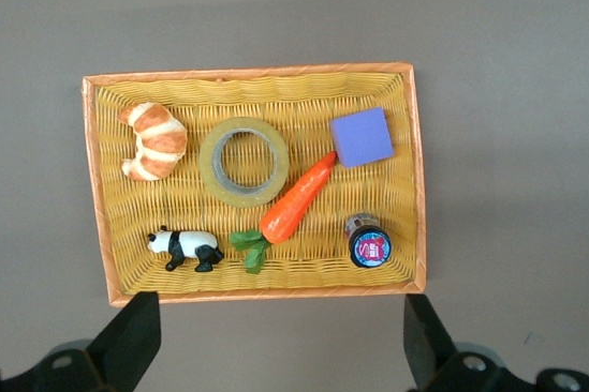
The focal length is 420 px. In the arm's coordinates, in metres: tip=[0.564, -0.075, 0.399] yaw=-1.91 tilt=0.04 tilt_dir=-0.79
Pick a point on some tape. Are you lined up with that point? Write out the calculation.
Tape: pixel (244, 160)
Going straight down, the gripper lands at: (295, 195)
Gap right in the picture ≈ -0.069 m
Gap up in the picture ≈ 0.046 m
Picture right, in the arm's axes = (cos(yaw), sin(yaw)) = (cos(-1.91), sin(-1.91)) = (-0.333, -0.943)
Picture up, in the arm's axes = (-sin(yaw), cos(yaw)) = (0.943, -0.333)
Move = gap right × picture right + gap up × picture up = -0.069 × (-0.333, -0.943) + 0.046 × (0.943, -0.333) = (0.066, 0.050) m
New position = tip + move = (0.564, -0.075) + (0.066, 0.050) = (0.630, -0.025) m
Distance to move = √(0.066² + 0.050²) = 0.083 m
Lined up (within 0.02 m)? 0.083 ≥ 0.02, so no
